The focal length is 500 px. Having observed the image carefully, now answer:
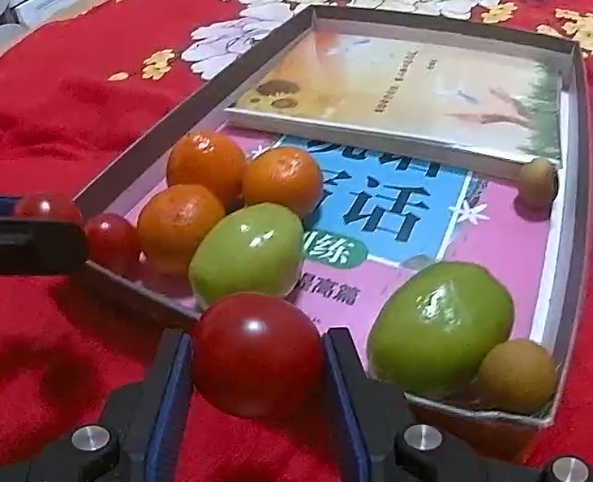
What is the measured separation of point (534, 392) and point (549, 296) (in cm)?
7.7

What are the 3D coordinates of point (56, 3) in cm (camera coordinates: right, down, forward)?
(-71.1, -70.8, 124.1)

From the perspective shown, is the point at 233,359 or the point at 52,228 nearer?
the point at 233,359

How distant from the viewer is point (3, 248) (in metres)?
0.131

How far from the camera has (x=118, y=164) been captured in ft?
0.823

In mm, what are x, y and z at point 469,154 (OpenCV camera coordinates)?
(93, -45, 253)

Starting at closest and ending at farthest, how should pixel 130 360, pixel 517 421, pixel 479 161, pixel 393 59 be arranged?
pixel 517 421, pixel 130 360, pixel 479 161, pixel 393 59

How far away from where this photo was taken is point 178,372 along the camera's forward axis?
0.099 m

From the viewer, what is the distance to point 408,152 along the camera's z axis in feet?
0.881

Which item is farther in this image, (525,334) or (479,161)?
(479,161)

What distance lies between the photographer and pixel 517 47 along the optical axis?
0.329 m

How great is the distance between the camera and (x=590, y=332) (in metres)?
0.176

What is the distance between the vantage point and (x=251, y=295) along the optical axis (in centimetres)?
12.0

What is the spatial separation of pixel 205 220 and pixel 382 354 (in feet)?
0.316

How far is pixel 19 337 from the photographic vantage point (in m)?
0.211

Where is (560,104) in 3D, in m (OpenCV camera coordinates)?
(0.175, -0.087, 0.286)

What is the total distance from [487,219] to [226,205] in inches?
5.06

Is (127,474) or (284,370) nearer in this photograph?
(127,474)

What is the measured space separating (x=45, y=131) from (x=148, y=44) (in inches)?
5.35

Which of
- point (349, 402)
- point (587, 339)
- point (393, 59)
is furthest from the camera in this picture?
point (393, 59)

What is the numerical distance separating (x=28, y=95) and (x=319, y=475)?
0.400 m

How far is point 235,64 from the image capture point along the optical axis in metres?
0.324
